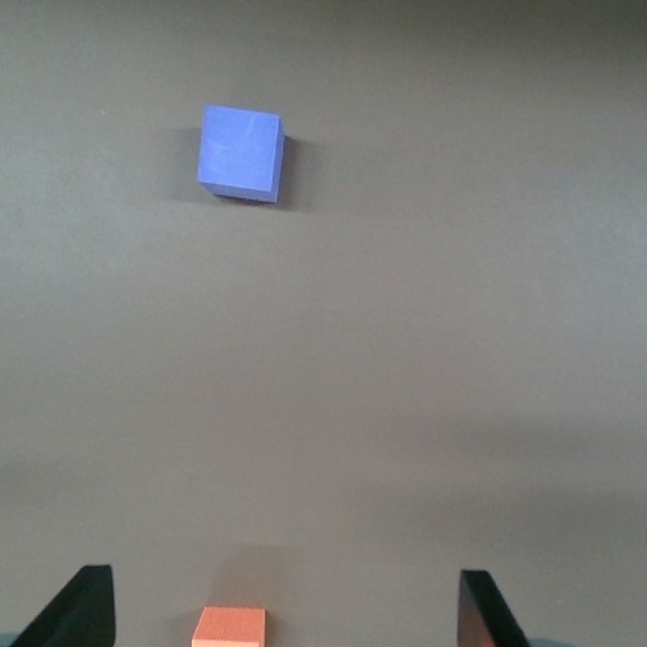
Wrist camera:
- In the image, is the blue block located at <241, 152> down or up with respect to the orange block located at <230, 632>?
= up
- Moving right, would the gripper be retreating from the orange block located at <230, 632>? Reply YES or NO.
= YES
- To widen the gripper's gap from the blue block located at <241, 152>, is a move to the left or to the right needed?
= right
